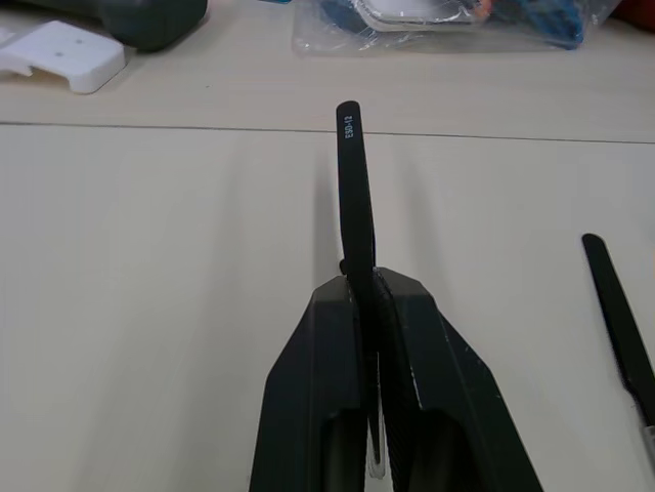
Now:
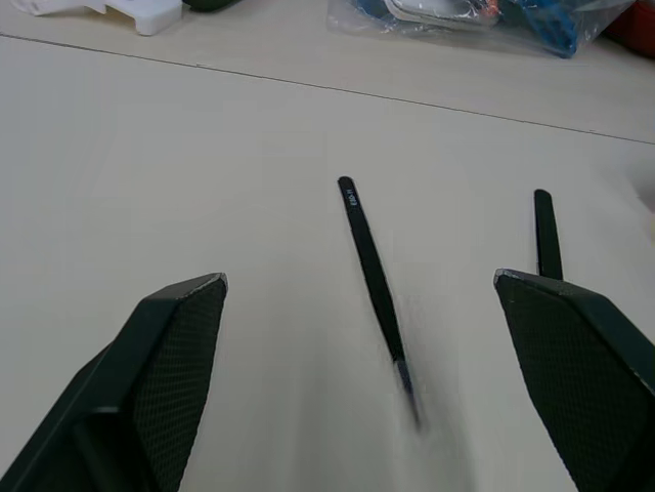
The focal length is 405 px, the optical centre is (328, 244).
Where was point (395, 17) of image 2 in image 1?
[375, 30]
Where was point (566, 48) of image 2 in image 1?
[572, 38]
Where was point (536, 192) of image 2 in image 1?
[584, 238]
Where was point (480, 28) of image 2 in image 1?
[473, 28]
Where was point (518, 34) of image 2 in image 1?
[516, 29]
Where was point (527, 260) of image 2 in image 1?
[599, 351]
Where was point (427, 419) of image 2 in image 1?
out of view
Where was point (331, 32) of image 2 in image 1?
[301, 56]
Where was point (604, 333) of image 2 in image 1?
on the gripper
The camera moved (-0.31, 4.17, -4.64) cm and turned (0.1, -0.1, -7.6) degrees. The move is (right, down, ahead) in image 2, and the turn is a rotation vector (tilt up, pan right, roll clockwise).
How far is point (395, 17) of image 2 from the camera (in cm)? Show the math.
In image 1: (375, 30)
Lens distortion: small
Corrected for the turn = (375, 30) rotated by (-0.1, 0.1, 7.6) degrees = (403, 39)
Shift in y = 39 - 17 = 22 px
Pixels from centre = 39 - 244 = -205 px
Depth = (focal length × move down - pixels from centre × move ahead) / shift = (405 × 4.17 - (-205) × (-4.64)) / 22 = (1688.85 - 951.2) / 22 = 737.65 / 22 = 33.5 cm
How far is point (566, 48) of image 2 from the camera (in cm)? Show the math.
In image 1: (572, 38)
Lens distortion: small
Corrected for the turn = (572, 38) rotated by (-0.1, 0.1, 7.6) degrees = (598, 73)
Shift in x = 598 - 566 = 32 px
Pixels from centre = 598 - 328 = 270 px
Depth = (focal length × move right - pixels from centre × move ahead) / shift = (405 × (-0.31) - 270 × (-4.64)) / 32 = (-125.55 - (-1252.8)) / 32 = 1127.25 / 32 = 35.2 cm
